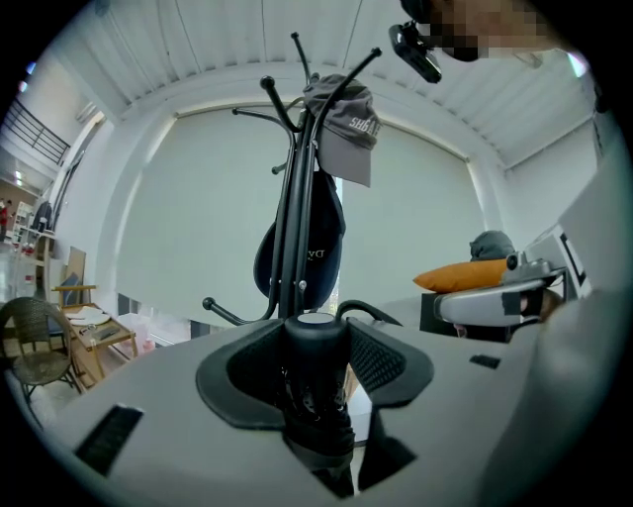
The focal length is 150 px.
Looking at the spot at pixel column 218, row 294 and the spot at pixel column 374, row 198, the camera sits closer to the spot at pixel column 218, row 294.
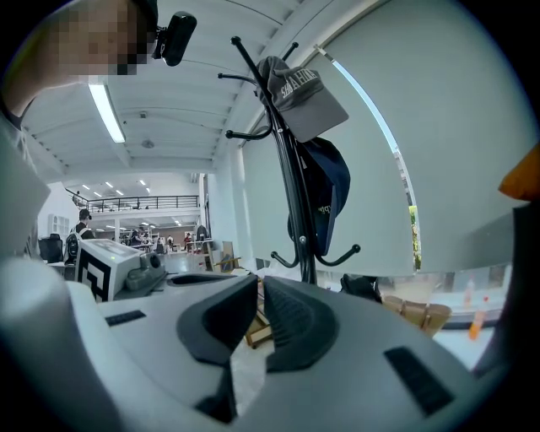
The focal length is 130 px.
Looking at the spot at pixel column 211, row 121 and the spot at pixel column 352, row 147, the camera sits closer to the spot at pixel column 352, row 147.
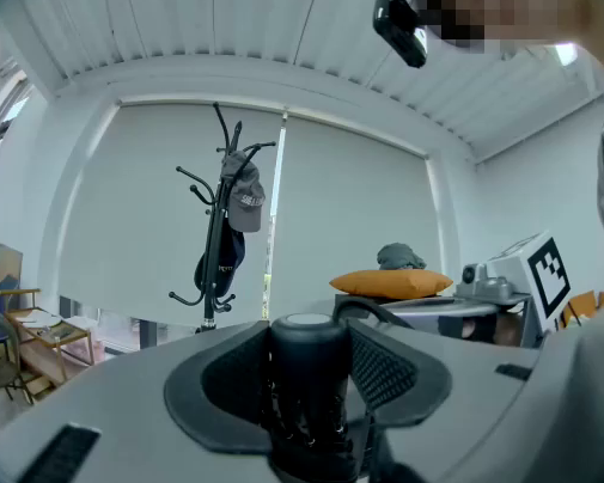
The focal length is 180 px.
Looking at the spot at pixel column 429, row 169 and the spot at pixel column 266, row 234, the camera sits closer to the spot at pixel column 266, row 234.
